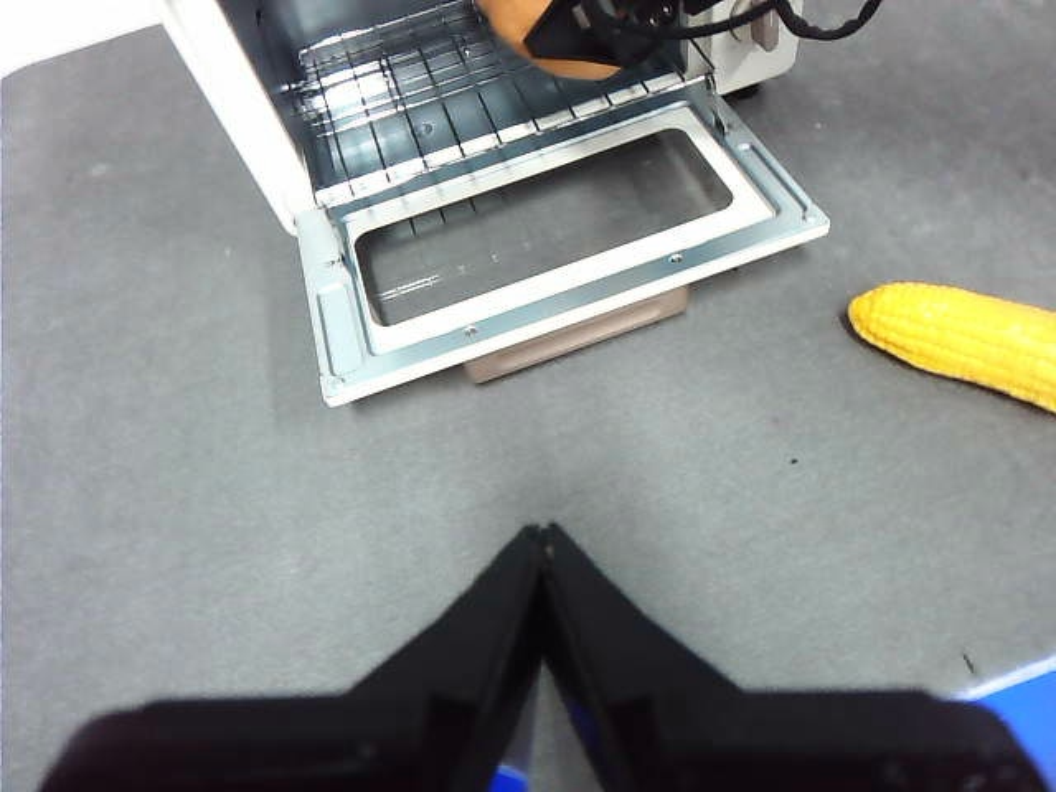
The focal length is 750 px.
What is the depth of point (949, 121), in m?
0.499
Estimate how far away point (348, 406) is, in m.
0.451
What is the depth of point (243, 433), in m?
0.454
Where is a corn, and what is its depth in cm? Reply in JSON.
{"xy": [959, 334], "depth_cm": 37.6}
